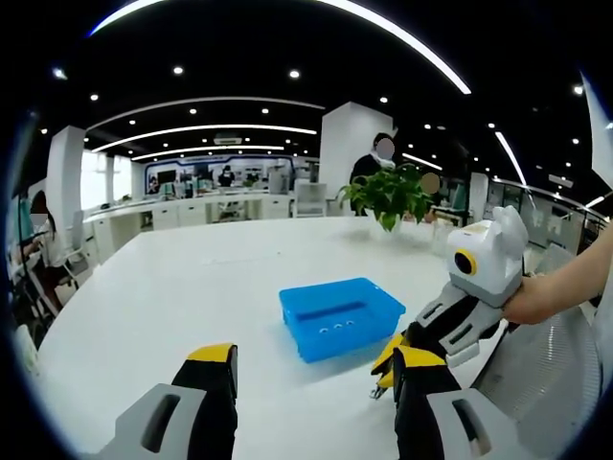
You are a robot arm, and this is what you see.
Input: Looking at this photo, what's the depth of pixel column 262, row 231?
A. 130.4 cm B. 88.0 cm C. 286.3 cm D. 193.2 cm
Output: B
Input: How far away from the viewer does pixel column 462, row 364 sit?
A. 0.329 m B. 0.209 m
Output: B
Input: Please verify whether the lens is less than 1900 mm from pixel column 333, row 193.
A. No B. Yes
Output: A
